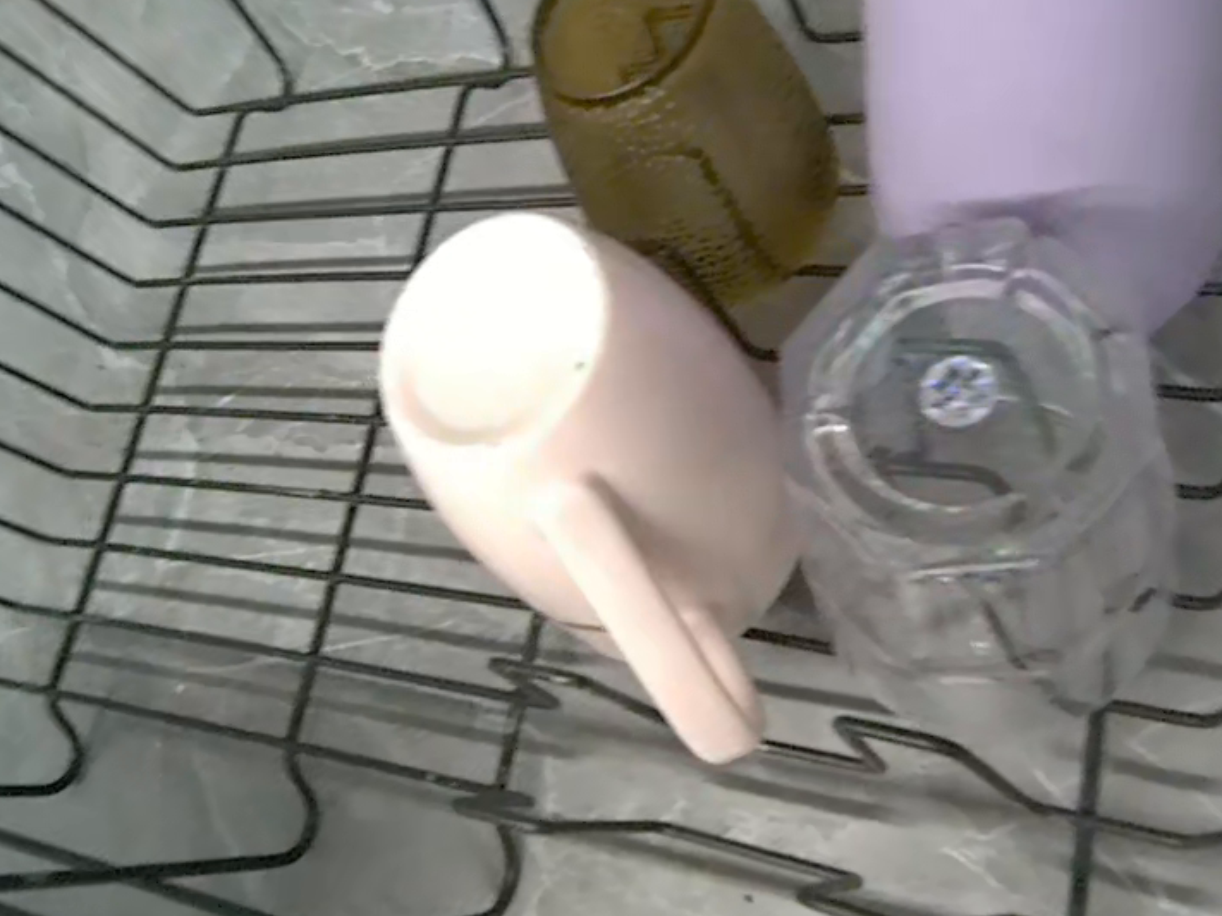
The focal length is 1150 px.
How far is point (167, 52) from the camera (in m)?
0.54
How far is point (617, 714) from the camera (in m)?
0.34
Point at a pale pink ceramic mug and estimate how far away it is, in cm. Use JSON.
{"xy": [578, 411], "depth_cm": 22.2}
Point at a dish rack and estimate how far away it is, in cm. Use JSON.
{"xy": [167, 705], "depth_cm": 41.2}
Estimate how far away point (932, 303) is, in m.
0.21
